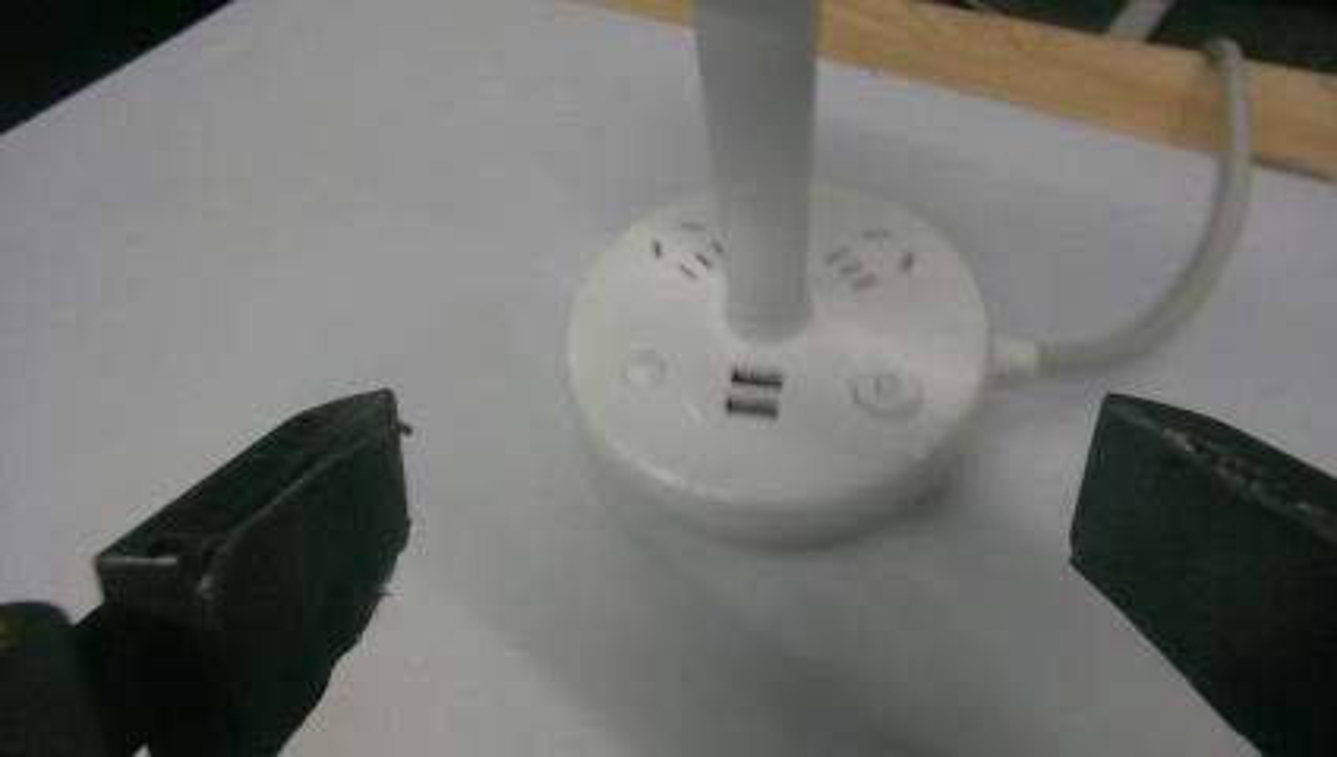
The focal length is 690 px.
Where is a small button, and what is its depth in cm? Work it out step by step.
Pixel: (887, 389)
Endpoints: (852, 394), (922, 394)
Size in pixels = 922 − 852 = 70 px
True size ≈ 1.7 cm
Distance = focal length × true size / size in pixels = 690 × 1.7 / 70 = 16.8 cm
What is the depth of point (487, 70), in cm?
34.3
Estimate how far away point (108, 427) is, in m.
0.24
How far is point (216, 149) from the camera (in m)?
0.33
